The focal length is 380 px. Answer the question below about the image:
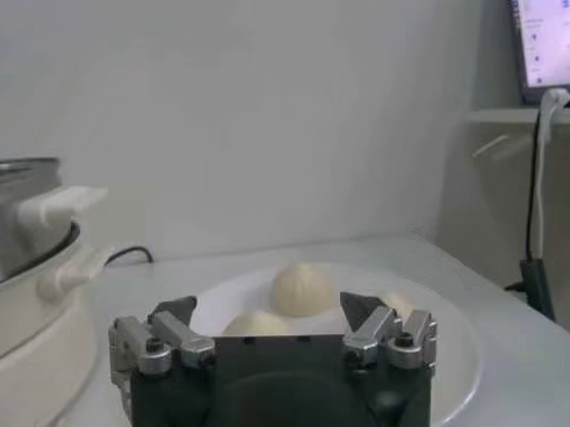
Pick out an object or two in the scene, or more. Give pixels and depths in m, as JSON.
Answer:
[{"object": "baozi", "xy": [302, 289], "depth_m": 0.468}]

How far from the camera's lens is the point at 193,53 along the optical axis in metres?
0.606

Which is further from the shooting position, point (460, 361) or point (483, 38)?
point (483, 38)

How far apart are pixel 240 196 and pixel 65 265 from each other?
41.6cm

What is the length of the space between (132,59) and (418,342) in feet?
1.977

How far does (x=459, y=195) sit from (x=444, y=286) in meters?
0.289

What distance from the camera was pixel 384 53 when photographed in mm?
667

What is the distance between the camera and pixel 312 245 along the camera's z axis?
2.323 feet

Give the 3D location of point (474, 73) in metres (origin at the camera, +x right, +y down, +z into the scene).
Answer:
(0.337, -0.250, 0.709)

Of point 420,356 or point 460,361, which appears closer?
point 420,356

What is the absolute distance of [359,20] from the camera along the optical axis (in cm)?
64.5

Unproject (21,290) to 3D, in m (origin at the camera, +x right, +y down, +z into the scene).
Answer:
(-0.182, 0.053, 0.248)

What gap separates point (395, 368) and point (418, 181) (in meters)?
0.635

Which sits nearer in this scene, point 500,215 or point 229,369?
point 229,369

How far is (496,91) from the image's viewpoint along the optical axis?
0.727 meters

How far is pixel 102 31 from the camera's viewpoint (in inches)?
22.63

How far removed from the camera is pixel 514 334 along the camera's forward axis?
1.381 ft

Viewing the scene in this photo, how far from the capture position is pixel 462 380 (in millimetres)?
335
